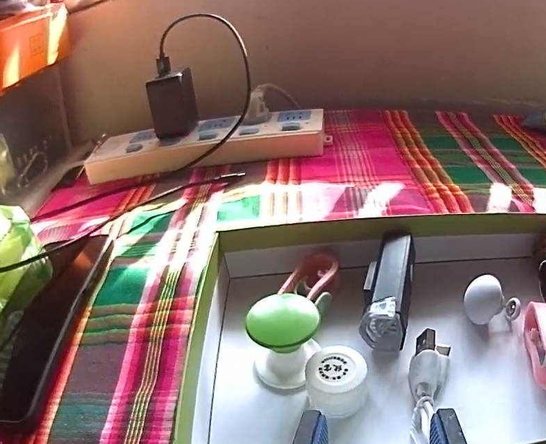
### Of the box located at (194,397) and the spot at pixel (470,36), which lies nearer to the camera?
the box located at (194,397)

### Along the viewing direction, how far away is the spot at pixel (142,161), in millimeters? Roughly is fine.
approximately 427 mm

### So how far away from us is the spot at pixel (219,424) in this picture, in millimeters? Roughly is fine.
approximately 176 mm

